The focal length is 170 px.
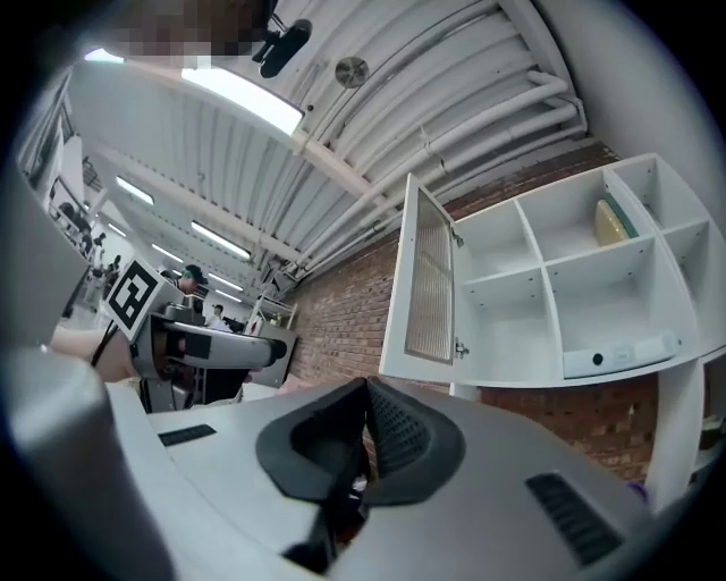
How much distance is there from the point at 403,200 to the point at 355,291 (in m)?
1.01

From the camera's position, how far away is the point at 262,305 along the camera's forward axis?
2.89m

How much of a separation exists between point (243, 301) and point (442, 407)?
6.92 meters

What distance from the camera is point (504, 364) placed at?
20.88 inches

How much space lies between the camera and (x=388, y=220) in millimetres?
1669

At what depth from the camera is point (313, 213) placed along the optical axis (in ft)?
7.53

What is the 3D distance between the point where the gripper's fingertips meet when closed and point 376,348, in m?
1.20

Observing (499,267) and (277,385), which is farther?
(277,385)

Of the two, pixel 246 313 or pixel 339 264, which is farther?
pixel 246 313

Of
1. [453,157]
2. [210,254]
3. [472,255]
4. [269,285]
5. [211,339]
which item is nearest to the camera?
[211,339]

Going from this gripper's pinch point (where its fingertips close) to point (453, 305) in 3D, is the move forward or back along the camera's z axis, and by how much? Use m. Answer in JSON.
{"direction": "forward", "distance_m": 0.420}

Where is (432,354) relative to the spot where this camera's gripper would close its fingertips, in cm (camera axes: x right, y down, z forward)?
(18.1, 11.5, 30.2)

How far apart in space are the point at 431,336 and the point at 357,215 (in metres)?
1.71

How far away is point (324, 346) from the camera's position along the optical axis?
1.82m

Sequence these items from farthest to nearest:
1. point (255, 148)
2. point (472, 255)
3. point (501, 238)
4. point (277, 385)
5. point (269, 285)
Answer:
1. point (269, 285)
2. point (277, 385)
3. point (255, 148)
4. point (472, 255)
5. point (501, 238)

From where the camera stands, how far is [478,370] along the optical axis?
0.58 meters

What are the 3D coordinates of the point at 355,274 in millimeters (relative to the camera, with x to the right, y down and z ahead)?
(-110, -180, 2008)

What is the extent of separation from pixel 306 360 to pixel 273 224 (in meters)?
2.31

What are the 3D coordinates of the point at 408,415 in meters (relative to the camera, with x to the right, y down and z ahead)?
(0.020, 0.058, 0.066)

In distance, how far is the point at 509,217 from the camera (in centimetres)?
57.8

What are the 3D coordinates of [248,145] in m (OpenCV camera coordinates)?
(-1.341, -1.661, 1.401)

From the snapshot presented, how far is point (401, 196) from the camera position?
133.5 centimetres

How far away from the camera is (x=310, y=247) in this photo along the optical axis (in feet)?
7.73

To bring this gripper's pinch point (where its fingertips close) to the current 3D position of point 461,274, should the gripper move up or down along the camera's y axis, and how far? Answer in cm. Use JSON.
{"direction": "up", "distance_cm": 11.4}

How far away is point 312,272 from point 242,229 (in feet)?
5.29

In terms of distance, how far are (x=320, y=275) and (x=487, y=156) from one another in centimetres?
278.8

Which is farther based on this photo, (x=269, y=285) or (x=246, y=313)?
(x=246, y=313)
